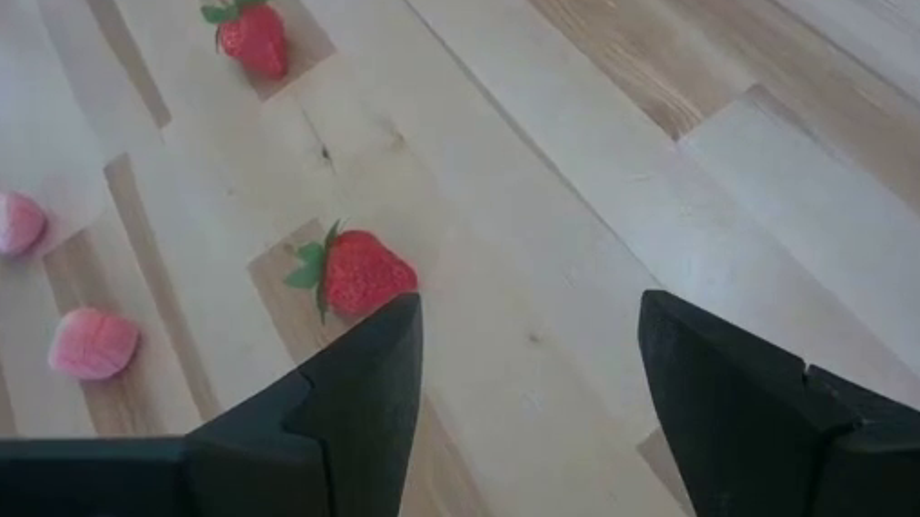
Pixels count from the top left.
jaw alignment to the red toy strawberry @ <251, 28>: left by 12.1 cm, up by 4.0 cm
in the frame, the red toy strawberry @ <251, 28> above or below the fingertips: above
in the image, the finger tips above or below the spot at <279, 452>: above
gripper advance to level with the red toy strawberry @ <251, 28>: 20.0 cm
